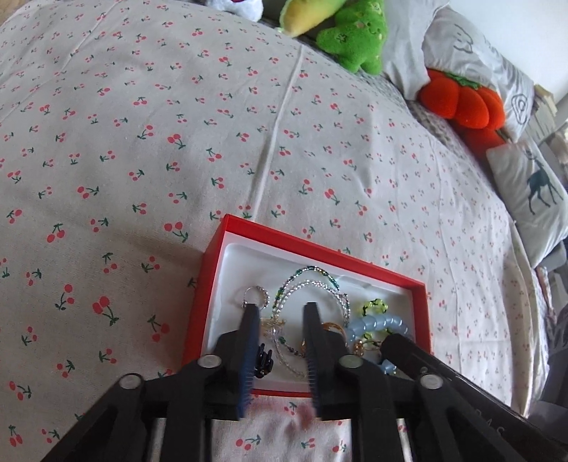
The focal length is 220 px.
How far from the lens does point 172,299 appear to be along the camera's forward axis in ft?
0.515

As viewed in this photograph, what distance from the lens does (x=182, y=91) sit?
0.772 ft

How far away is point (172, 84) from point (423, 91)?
0.714m

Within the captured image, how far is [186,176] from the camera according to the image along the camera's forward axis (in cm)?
19.8

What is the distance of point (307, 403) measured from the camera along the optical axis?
0.165 metres

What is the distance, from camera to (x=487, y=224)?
0.423m

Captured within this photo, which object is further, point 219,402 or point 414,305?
point 414,305

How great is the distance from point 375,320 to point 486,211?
1.515 feet

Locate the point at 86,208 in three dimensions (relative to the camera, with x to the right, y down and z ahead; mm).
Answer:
(-144, -22, 148)

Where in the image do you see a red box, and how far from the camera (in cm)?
[212,256], 13.9 cm

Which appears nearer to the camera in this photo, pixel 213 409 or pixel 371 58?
pixel 213 409

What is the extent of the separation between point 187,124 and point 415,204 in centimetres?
32.2

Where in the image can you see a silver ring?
[256, 295]

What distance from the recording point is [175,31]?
0.788ft

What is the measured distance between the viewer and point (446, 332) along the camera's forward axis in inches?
10.54

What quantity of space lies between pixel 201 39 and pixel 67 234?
29.0 centimetres

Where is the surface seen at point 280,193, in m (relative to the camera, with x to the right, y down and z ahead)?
(-0.004, -0.042, 0.235)

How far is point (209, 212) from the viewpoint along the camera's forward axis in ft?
0.641
